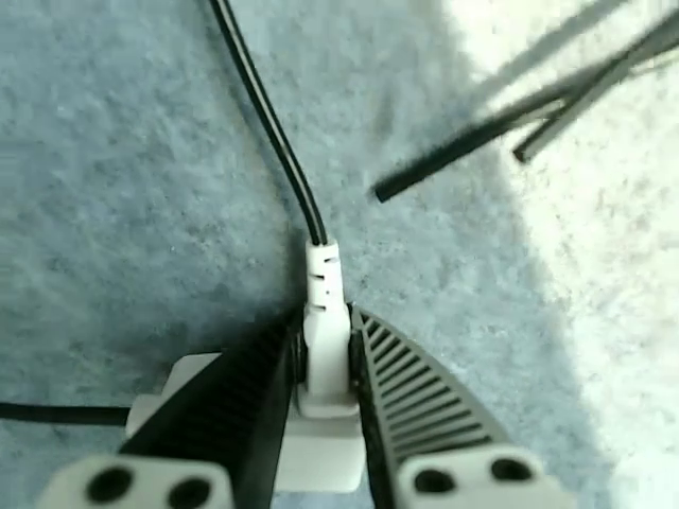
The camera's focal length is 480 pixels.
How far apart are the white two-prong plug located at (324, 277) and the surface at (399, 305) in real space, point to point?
0.031 m
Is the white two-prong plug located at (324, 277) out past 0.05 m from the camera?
yes
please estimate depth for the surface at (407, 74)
0.111 m
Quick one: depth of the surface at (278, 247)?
0.126 m
